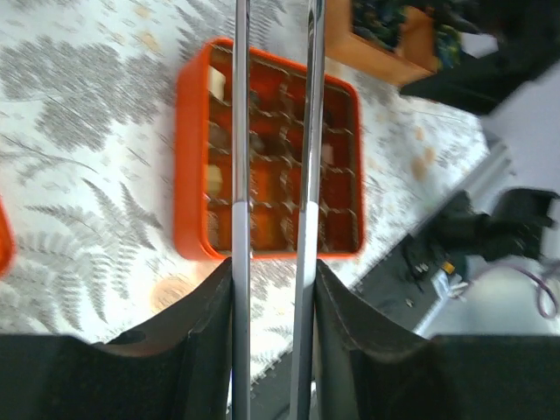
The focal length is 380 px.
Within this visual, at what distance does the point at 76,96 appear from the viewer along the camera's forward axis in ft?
0.966

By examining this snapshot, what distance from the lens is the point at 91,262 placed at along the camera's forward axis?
289 mm

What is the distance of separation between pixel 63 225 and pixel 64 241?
0.012m

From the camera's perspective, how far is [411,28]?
21.79 inches

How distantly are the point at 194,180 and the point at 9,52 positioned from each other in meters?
0.160

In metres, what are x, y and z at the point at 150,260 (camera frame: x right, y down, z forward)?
(-0.109, 0.042, 0.317)

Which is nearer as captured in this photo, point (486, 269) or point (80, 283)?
point (80, 283)

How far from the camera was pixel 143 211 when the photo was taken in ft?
1.041

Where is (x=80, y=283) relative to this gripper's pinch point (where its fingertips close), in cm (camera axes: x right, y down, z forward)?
(-15.0, 3.6, 13.4)

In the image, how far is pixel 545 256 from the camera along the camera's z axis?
1.486ft

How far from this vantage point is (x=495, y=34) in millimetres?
318

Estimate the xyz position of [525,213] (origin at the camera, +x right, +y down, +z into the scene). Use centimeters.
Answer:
(29.9, 0.4, 45.4)

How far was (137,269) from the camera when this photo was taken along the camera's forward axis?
12.18 inches

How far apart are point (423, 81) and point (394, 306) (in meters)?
0.303

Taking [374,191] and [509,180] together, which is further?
[509,180]

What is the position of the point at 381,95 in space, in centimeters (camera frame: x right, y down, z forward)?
(14.3, -16.0, 52.8)

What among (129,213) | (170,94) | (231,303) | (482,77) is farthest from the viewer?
(170,94)

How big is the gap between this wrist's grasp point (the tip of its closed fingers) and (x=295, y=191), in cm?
22.6

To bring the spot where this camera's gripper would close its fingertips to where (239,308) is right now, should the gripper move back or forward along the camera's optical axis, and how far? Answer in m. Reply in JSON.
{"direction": "back", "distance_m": 0.031}

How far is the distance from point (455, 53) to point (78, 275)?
1.868 ft

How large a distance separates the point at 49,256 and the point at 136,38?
19.7 cm

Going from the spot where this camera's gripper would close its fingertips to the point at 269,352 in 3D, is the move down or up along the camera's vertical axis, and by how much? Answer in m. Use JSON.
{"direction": "down", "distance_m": 0.123}

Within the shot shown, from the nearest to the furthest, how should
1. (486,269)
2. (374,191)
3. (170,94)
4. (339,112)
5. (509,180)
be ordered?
(170,94), (339,112), (374,191), (486,269), (509,180)

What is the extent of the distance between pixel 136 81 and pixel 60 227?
13.7cm

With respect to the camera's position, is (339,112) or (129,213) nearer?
(129,213)

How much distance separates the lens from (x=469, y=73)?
27.9 cm

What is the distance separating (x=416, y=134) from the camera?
1.873ft
